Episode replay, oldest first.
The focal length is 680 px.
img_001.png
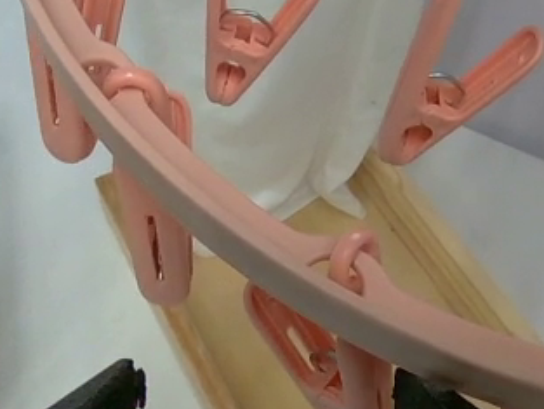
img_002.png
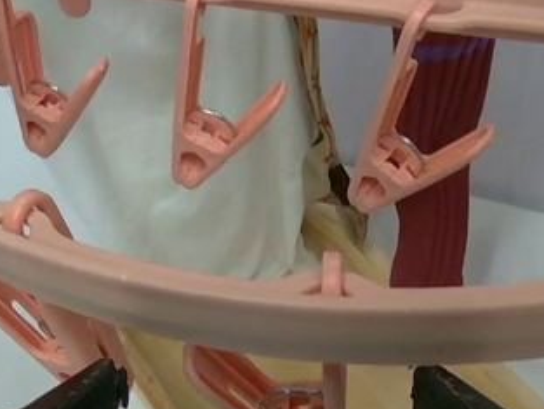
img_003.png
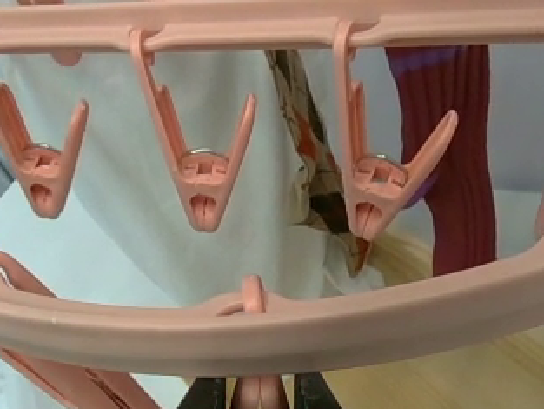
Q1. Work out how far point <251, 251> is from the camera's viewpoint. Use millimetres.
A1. The range from the camera to point <251, 251> is 535 mm.

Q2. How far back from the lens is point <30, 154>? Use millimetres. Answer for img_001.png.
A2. The scene depth at point <30, 154> is 653 mm.

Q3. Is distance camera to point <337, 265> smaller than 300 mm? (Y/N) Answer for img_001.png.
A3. Y

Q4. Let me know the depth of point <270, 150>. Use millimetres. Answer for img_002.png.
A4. Point <270, 150> is at a depth of 512 mm.

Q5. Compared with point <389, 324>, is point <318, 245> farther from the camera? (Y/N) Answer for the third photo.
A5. Y

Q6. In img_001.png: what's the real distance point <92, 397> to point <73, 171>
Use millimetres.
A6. The straight-line distance between point <92, 397> and point <73, 171> is 553 mm.

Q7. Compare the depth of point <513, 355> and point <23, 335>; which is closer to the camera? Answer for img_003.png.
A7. Between point <23, 335> and point <513, 355>, the nearer to the camera turns out to be point <23, 335>.

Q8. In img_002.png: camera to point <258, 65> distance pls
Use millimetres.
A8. The z-distance from the camera to point <258, 65> is 475 mm.

